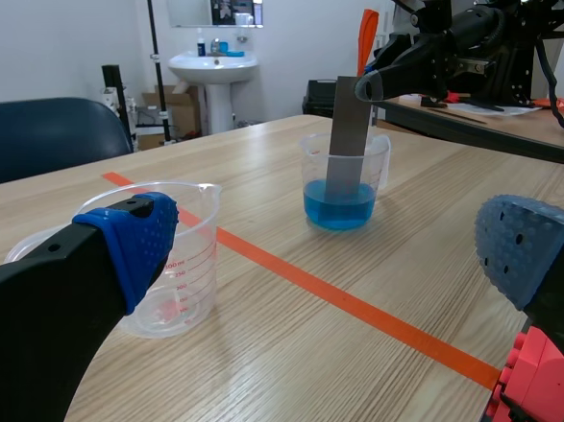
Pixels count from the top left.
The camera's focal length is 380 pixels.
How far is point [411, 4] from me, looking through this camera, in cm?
That's 34.1 centimetres.
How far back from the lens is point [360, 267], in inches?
That's 13.4 inches.
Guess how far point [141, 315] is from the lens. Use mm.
Around 240 millimetres.
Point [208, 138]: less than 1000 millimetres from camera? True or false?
True
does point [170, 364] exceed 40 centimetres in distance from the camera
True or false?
False
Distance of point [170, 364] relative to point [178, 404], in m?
0.030 metres or so.
